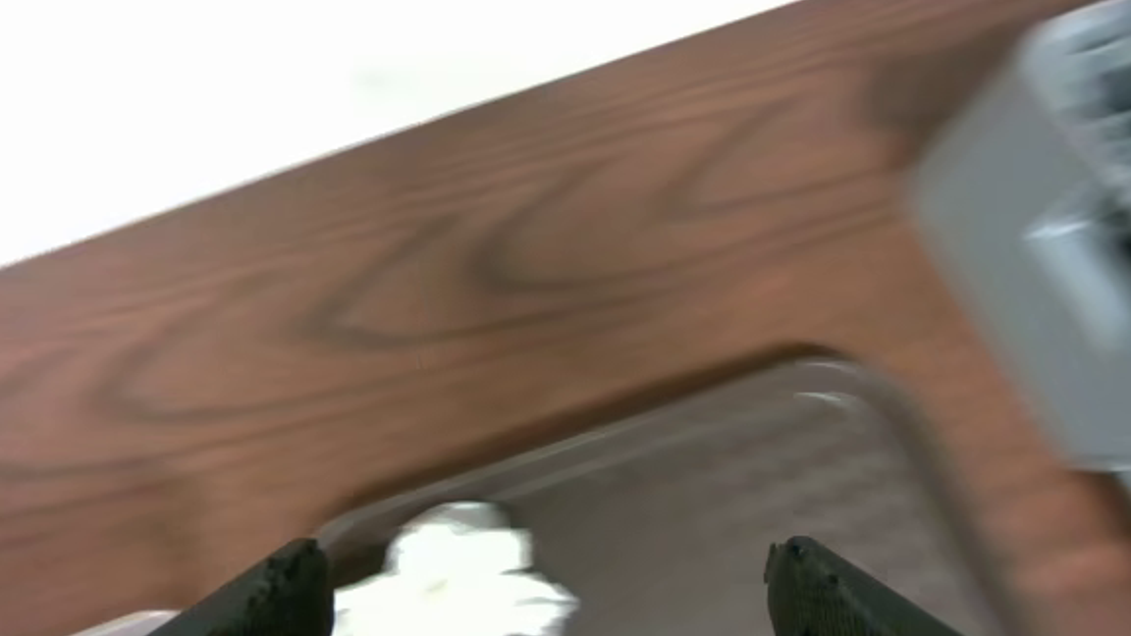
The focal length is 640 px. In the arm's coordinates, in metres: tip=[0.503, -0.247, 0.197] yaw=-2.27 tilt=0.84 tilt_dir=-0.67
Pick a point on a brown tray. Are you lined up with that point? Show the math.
Brown tray: at (788, 454)
Spot straight below the gripper: (555, 591)
Gap right in the image ≈ 0.107 m
Gap up in the image ≈ 0.060 m
Image right, in the arm's axes = (cos(yaw), sin(yaw)) = (cos(-2.27), sin(-2.27)) = (-0.644, -0.765)
Image up, in the arm's axes = (-sin(yaw), cos(yaw)) = (0.765, -0.644)
Move = gap right × image right + gap up × image up = 0.107 × (-0.644, -0.765) + 0.060 × (0.765, -0.644) = (-0.023, -0.120) m
Goal = tip + move = (0.503, -0.247) + (-0.023, -0.120) = (0.480, -0.367) m
Distance to move = √((-0.023)² + (-0.120)²) = 0.122 m
Lined up (within 0.02 m)? 0.122 ≥ 0.02, so no
